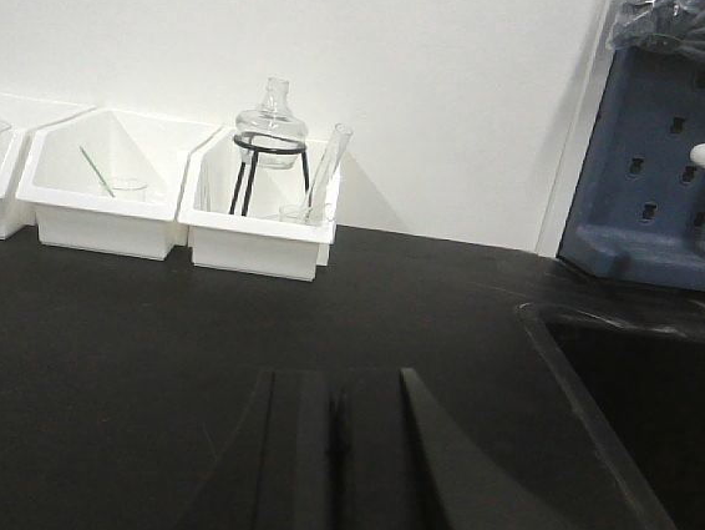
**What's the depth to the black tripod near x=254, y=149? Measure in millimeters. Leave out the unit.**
652

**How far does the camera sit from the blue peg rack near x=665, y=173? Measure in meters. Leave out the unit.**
0.83

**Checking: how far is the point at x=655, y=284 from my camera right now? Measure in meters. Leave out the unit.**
0.81

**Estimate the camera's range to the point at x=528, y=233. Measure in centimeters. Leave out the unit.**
89

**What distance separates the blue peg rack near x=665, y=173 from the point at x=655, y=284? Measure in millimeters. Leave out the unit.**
150

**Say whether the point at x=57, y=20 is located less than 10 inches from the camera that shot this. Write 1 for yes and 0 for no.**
0

